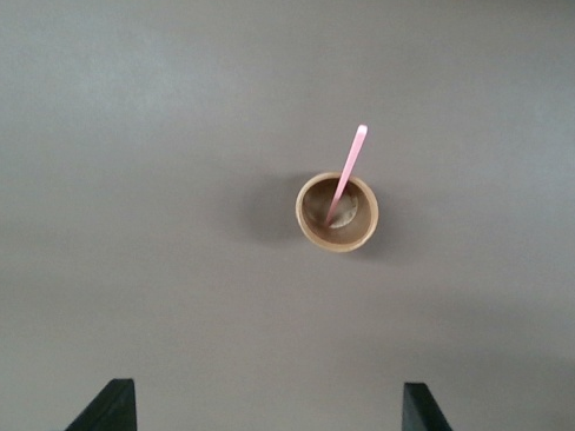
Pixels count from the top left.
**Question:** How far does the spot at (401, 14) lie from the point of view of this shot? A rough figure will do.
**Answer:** 55 cm

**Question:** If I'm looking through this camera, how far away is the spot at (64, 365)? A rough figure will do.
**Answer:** 63 cm

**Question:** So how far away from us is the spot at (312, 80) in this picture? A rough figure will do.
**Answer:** 56 cm

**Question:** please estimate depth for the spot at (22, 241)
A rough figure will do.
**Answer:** 61 cm

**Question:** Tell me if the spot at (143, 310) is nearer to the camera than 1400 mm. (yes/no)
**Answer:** yes

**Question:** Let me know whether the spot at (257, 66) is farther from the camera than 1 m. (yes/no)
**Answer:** no

